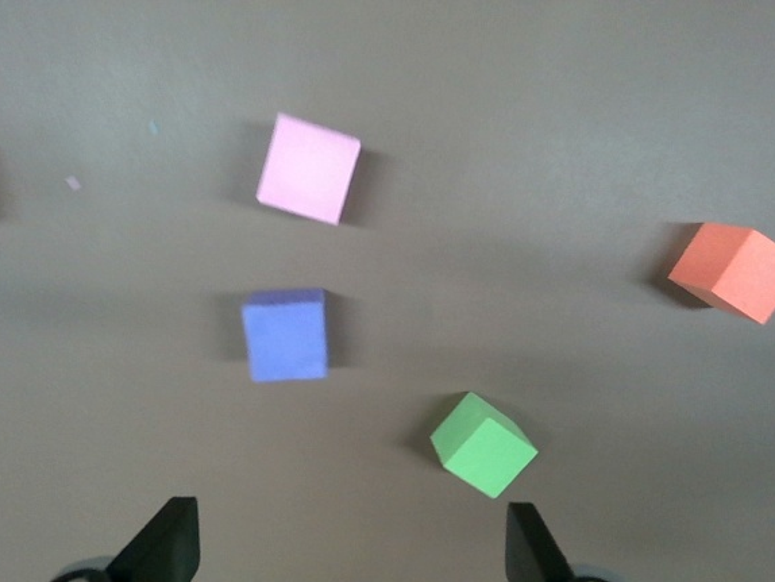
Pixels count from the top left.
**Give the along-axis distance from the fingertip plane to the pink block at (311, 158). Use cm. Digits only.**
22.7

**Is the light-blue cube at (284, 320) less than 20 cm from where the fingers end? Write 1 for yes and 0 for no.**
0

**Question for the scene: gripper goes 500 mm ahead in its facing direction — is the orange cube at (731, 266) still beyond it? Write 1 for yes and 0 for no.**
0

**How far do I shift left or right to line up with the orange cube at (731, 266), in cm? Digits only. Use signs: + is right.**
29.7

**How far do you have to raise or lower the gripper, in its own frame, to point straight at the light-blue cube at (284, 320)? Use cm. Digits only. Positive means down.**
-4.8

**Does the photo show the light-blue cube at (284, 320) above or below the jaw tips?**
above

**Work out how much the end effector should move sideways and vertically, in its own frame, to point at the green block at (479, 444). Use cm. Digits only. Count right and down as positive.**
(9.0, 6.1)

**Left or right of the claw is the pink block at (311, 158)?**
left

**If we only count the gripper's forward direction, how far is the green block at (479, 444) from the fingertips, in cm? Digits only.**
28.1

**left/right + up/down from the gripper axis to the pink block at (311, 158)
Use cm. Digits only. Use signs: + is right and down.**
(-4.4, -16.6)

